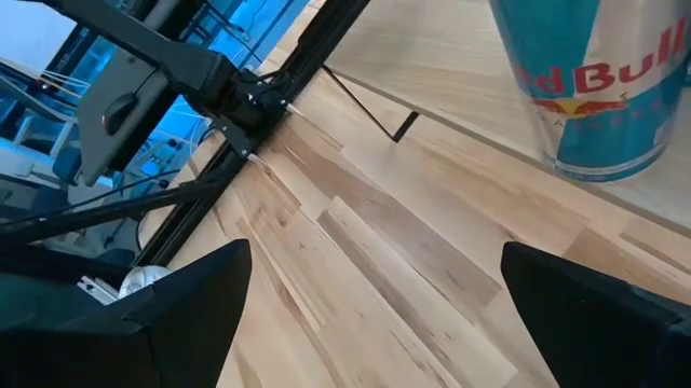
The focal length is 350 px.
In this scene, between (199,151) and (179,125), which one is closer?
(199,151)

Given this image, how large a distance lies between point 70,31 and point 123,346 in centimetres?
328.2

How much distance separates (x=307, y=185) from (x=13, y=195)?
119.01 inches

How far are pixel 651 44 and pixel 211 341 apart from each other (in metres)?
0.137

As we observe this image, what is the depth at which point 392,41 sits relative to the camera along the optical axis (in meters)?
0.290

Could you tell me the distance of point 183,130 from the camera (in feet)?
9.141

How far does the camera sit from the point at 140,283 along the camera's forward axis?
42.0 centimetres

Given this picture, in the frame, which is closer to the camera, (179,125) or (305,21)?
(305,21)

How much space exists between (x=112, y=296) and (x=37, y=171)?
2.774 metres

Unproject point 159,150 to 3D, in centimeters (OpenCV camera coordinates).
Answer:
(-161.5, -36.5, 290.8)

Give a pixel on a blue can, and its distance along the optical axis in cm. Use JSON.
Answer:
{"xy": [605, 98], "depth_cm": 11.1}

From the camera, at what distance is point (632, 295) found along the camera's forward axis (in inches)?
2.77

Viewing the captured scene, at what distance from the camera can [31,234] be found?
48.9 centimetres

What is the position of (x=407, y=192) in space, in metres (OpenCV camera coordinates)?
(0.064, -0.002, 0.404)

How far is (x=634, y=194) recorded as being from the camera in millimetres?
156

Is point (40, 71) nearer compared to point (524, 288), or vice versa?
point (524, 288)

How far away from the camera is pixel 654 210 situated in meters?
0.150

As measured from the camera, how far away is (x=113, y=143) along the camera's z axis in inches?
34.93
